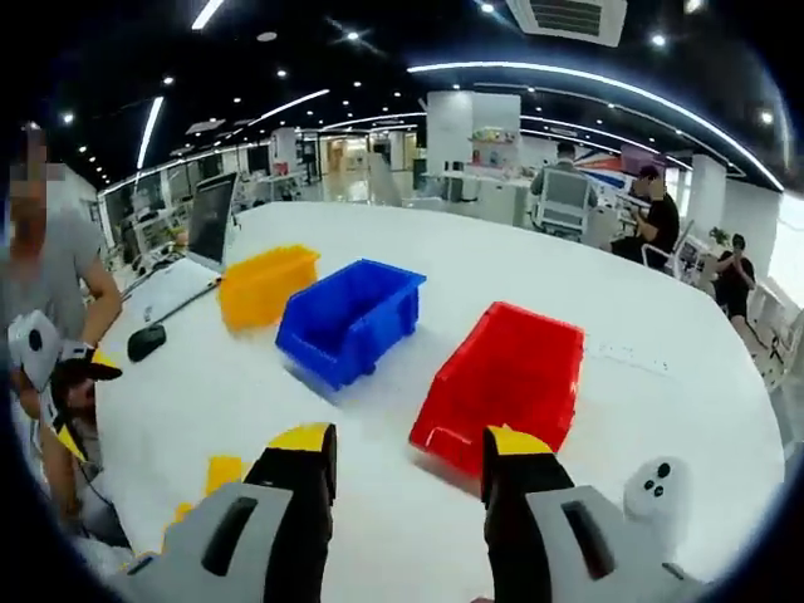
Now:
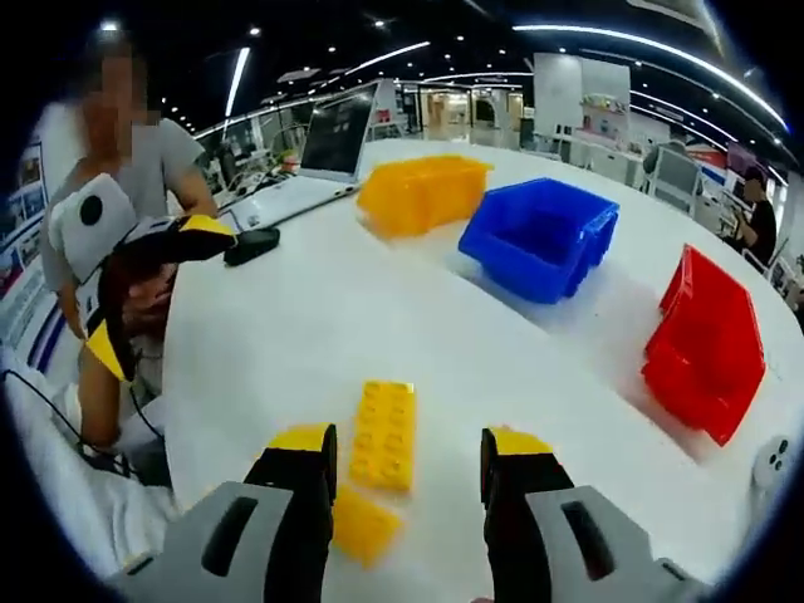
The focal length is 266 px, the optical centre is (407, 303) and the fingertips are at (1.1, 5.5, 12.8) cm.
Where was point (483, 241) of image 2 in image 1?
[289, 341]
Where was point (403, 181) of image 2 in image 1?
[248, 280]
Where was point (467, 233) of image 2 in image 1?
[280, 334]
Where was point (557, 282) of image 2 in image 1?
[337, 371]
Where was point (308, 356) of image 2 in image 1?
[182, 439]
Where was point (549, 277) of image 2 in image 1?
[331, 368]
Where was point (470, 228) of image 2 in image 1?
[281, 329]
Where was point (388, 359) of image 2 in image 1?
[228, 441]
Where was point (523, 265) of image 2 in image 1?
[313, 360]
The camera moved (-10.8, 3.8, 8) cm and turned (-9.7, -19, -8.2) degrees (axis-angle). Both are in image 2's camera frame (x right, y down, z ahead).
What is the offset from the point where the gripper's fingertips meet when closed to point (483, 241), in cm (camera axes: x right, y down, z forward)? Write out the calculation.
Same point in image 1: (289, 341)
Lens distortion: too large to triangulate
Depth ≈ 23.4 cm
Right of the camera ≈ 6.9 cm
Down from the camera ≈ -5.7 cm
Offset = (right, down, depth) - fingertips = (6.9, -5.7, 23.4) - (1.1, 5.5, 12.8) = (5.8, -11.2, 10.6) cm
If I closed now, would that point be between the fingertips? no
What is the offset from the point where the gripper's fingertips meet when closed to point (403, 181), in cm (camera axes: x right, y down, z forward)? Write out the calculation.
Same point in image 1: (248, 280)
Lens distortion: too large to triangulate
Depth ≈ 29.0 cm
Right of the camera ≈ -0.5 cm
Down from the camera ≈ -14.4 cm
Offset = (right, down, depth) - fingertips = (-0.5, -14.4, 29.0) - (1.1, 5.5, 12.8) = (-1.6, -19.9, 16.2) cm
If I closed now, would that point be between the fingertips? no
